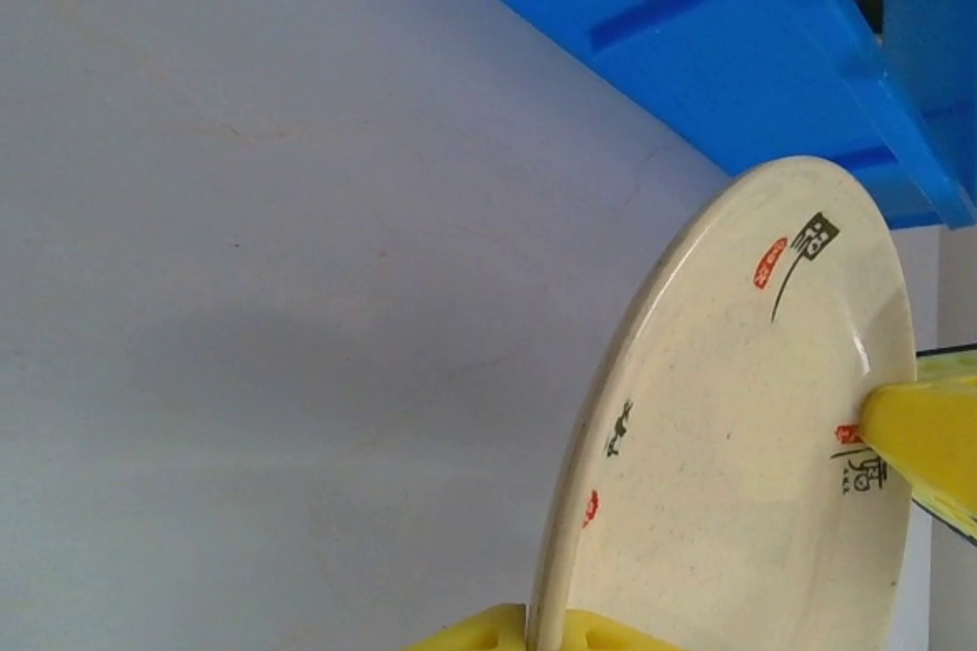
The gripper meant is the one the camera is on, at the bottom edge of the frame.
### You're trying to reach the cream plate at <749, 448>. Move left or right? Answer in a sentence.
That's right.

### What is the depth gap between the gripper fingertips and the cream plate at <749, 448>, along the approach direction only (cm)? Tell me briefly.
Approximately 5.4 cm.

